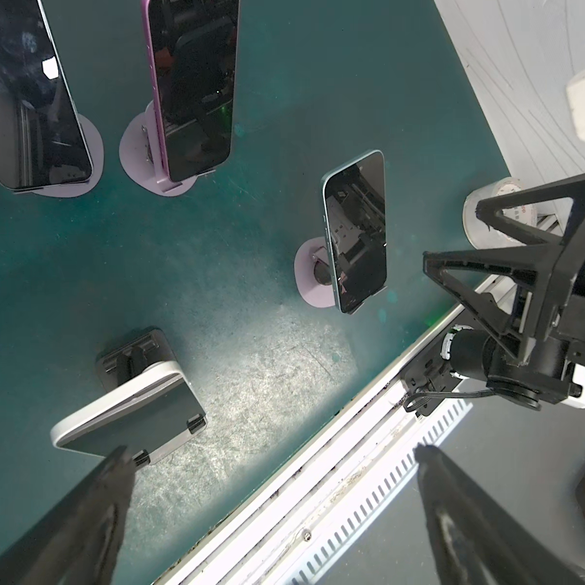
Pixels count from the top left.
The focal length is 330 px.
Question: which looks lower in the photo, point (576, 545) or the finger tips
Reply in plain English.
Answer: In the photo, point (576, 545) appears lower than the finger tips.

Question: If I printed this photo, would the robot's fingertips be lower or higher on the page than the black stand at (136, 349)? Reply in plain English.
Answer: In the photo, the robot's fingertips appear lower than the black stand at (136, 349).

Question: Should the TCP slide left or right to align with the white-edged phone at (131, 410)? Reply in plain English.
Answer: Left, no doubt.

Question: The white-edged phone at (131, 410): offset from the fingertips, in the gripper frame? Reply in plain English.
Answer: Go 8.1 cm to the left, 6.0 cm down and 7.9 cm forward.

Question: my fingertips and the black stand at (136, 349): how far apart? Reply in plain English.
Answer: I'd put it at 27.6 cm.

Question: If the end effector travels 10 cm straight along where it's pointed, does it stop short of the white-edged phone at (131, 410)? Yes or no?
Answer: no

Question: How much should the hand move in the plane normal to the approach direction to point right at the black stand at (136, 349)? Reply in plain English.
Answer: To line the gripper up with the black stand at (136, 349) in its own frame, it should move 13.5 cm to the left and 11.9 cm down.

